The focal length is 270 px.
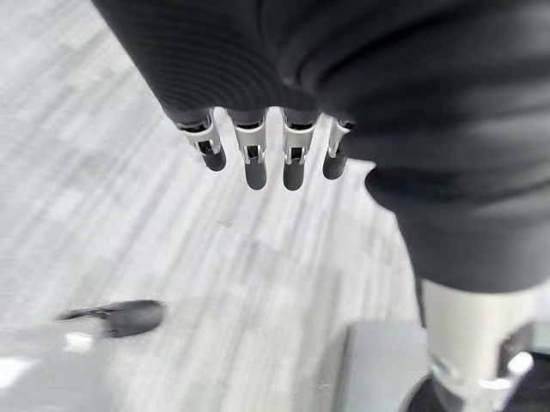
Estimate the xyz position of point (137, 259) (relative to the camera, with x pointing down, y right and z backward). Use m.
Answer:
(0.077, -0.287, -0.541)

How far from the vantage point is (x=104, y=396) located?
0.458 metres

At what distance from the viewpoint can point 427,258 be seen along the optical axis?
0.100 m

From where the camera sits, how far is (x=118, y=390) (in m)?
0.469

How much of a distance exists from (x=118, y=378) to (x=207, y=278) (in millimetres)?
229

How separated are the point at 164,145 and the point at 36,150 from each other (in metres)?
0.232

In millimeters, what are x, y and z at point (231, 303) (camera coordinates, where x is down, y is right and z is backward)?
(184, -111, -602)

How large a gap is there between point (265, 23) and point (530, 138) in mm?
66

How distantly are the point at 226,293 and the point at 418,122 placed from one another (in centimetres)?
59.0

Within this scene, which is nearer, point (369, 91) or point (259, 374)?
point (369, 91)

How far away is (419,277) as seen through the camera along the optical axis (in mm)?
112

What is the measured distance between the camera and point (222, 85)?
0.275ft

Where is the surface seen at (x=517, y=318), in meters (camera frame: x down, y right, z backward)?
(0.037, 0.091, -0.103)

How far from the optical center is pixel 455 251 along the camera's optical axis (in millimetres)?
90

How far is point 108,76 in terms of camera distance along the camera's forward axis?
61.9cm

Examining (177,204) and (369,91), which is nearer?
(369,91)

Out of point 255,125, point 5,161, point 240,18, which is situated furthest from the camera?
point 5,161

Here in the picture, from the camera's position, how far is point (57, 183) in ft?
1.692

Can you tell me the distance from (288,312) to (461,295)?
0.597 metres

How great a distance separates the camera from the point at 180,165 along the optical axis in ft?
2.086

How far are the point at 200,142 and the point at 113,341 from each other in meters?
0.497

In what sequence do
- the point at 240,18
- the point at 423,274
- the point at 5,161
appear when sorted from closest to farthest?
the point at 240,18, the point at 423,274, the point at 5,161
